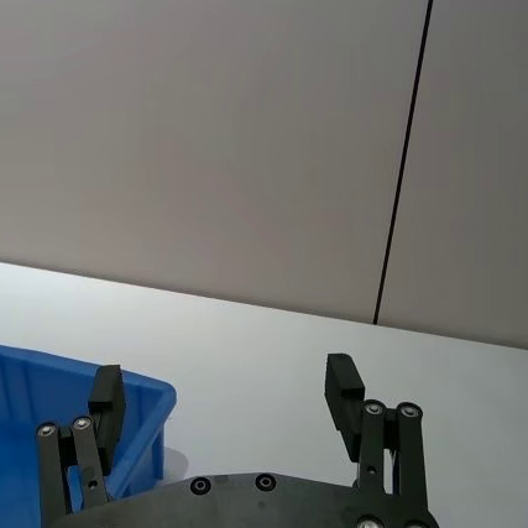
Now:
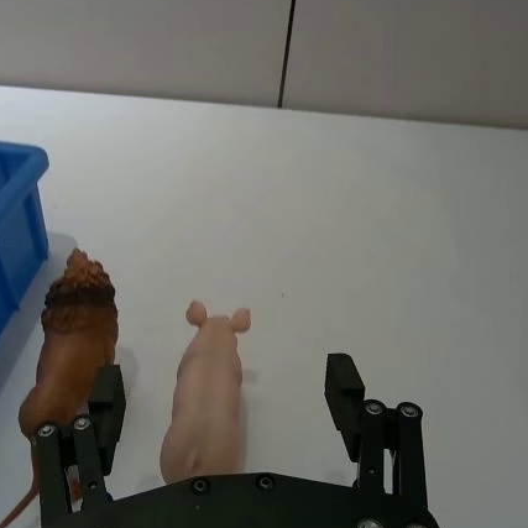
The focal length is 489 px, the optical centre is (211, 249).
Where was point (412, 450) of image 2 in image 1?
on the gripper
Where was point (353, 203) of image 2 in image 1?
[449, 444]
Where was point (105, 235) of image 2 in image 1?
[213, 456]
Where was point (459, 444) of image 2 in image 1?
out of view
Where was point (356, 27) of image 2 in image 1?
[449, 263]
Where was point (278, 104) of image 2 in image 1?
[374, 320]
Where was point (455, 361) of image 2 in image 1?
out of view
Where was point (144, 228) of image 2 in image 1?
[247, 452]
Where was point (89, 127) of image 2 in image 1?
[202, 335]
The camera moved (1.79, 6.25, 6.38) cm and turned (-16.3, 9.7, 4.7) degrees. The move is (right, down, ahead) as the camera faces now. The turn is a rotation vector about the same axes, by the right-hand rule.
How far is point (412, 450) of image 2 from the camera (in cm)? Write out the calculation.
Same point in image 1: it moves with the camera, so can't triangulate
Depth: about 13.8 cm
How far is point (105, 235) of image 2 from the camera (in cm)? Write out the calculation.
Same point in image 1: (213, 456)
Lens distortion: small
Corrected for the turn = (213, 456) rotated by (16.3, -9.7, -4.7) degrees = (142, 310)
Shift in y = 310 - 235 = 75 px
Pixels from centre = 310 - 249 = 61 px
Depth = (focal length * move down - pixels from centre * move ahead) / shift = (489 * 6.25 - 61 * 6.38) / 75 = (3056.25 - 389.18) / 75 = 2667.07 / 75 = 35.6 cm
